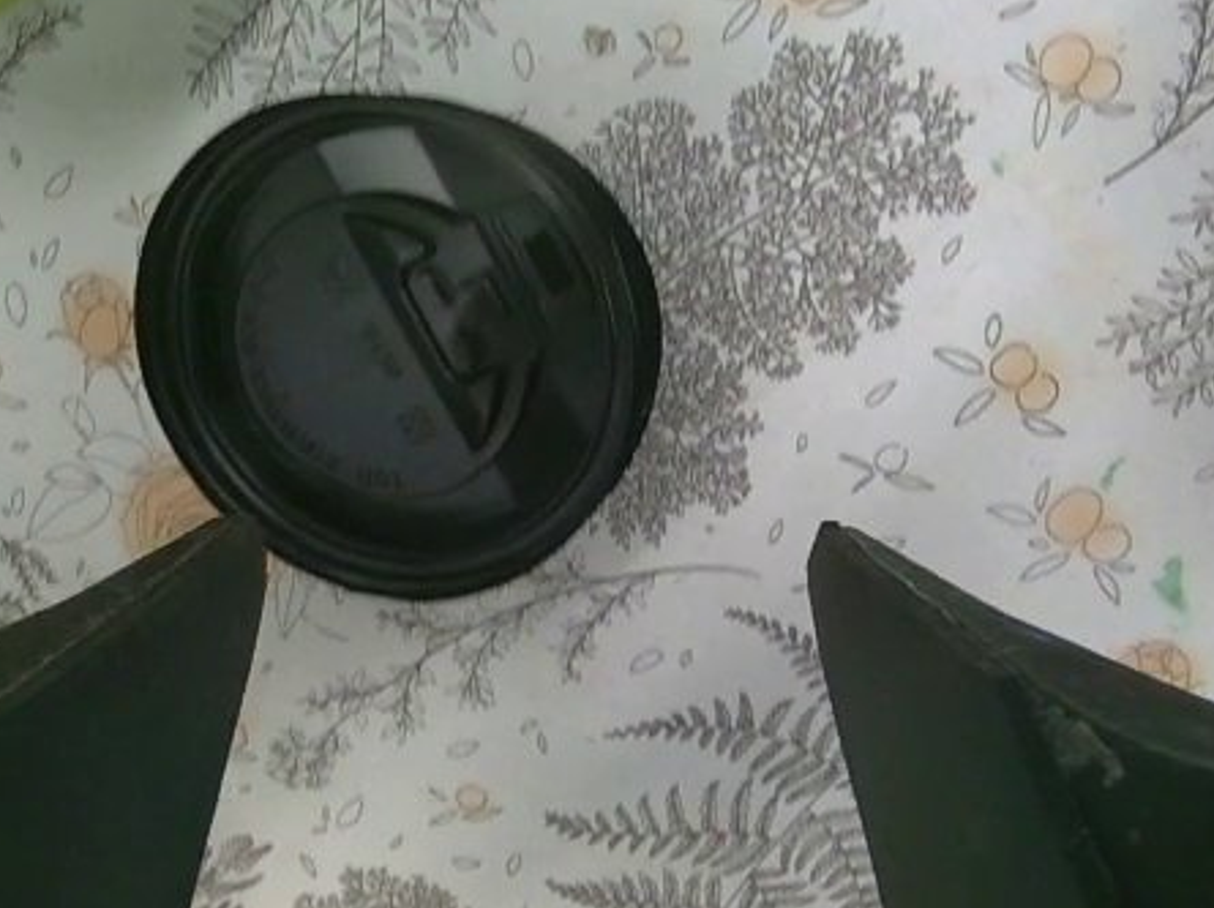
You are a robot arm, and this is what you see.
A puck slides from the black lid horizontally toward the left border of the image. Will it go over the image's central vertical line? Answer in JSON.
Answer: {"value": "no"}
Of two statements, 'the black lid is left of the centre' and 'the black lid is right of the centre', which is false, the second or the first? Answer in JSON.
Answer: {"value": "the second"}
